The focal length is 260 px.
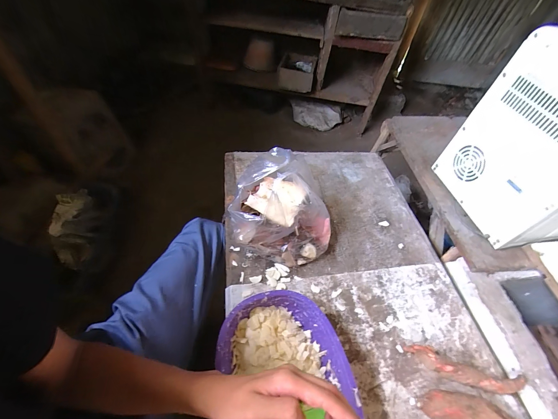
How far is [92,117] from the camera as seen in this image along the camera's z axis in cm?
123.1

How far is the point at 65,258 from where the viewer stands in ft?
3.311

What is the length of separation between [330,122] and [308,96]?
28.7 centimetres

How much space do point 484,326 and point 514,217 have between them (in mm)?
267

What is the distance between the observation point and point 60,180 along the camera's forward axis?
1.343 metres

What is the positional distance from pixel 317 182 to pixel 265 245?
1.049ft

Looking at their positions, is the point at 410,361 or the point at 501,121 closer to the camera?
the point at 410,361

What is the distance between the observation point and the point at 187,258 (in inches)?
24.06

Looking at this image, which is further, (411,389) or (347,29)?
(347,29)

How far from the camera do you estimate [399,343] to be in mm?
553

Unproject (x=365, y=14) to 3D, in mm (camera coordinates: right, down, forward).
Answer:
(478, -1078, 1453)

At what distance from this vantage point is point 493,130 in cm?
67.2

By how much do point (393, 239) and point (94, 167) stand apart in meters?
1.475

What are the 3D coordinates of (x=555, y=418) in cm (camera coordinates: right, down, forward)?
(51.2, 38.7, 48.7)

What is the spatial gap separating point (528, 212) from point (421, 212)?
0.845 metres

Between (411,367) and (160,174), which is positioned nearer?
(411,367)

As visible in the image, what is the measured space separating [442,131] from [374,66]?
114.2cm

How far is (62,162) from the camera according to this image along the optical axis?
4.310 ft

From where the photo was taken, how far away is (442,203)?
783 millimetres

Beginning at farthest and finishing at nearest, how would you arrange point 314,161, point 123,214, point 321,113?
point 321,113 → point 123,214 → point 314,161

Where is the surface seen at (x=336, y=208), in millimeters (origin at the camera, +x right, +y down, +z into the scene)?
(168, -3, 764)

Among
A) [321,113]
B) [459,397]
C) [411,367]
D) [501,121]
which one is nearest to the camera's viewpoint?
[459,397]

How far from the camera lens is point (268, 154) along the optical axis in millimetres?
571
